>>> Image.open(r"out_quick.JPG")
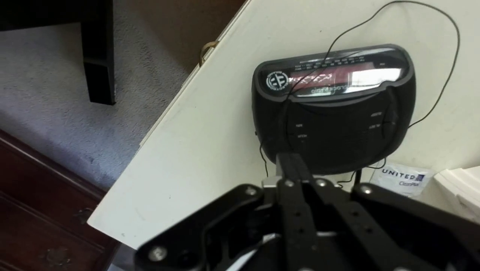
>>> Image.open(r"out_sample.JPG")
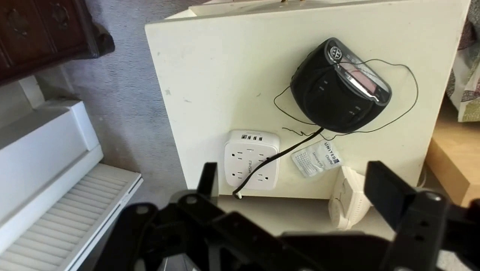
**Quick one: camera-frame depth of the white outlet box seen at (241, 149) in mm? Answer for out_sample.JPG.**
~483 mm

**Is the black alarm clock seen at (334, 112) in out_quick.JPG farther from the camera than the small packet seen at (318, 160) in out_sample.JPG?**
no

